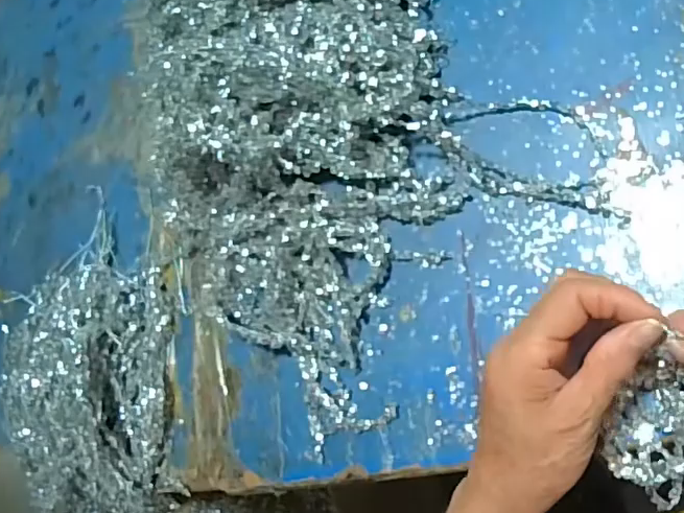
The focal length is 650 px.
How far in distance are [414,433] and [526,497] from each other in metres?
0.12

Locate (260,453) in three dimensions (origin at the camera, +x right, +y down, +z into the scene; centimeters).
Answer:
(-6.0, 13.0, 42.6)

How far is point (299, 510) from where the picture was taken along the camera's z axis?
1.01 m

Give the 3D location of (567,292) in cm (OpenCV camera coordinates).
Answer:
(9.6, 1.5, 26.3)

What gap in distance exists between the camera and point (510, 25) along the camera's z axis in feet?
1.30

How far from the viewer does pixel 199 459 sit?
459 mm

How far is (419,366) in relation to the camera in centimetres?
38.3

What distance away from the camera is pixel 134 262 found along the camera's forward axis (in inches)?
20.45

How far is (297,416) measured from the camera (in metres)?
0.42

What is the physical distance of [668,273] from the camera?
0.32 meters

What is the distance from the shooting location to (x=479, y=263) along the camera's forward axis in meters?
0.38

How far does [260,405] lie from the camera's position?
0.43 m

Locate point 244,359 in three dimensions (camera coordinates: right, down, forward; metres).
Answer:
(-0.070, 0.069, 0.449)
